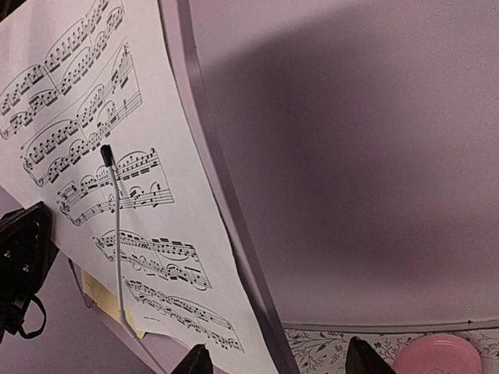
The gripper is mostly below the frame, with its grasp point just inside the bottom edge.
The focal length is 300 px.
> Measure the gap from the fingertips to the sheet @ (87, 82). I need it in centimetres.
about 16.8 cm
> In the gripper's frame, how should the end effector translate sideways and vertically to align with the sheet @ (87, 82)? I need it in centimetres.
10.8 cm to the left and 9.3 cm up
